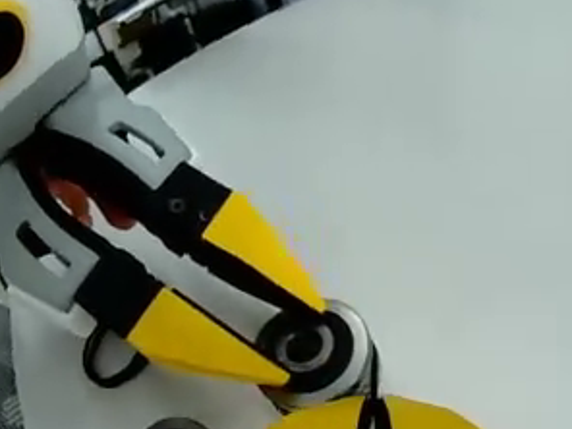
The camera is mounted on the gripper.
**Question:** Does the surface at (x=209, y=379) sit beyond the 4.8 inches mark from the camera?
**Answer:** yep

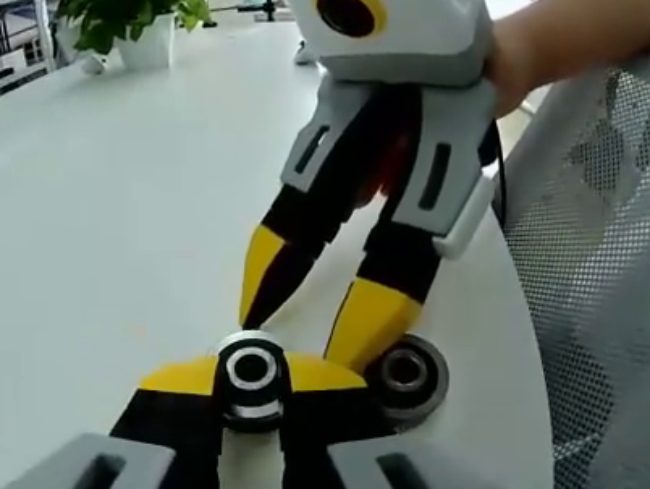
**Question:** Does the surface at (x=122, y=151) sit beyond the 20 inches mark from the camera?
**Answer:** nope

